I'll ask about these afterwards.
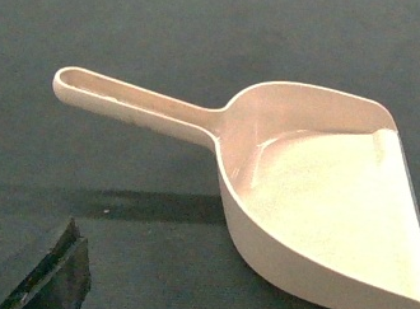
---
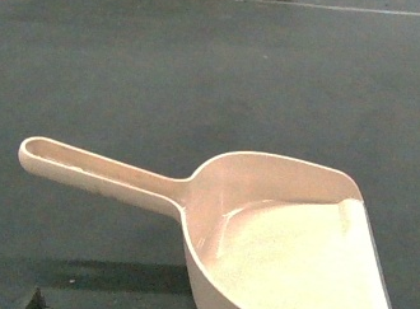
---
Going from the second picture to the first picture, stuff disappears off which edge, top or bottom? Top.
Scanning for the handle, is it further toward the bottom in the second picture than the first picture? Yes.
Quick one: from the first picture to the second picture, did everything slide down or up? Down.
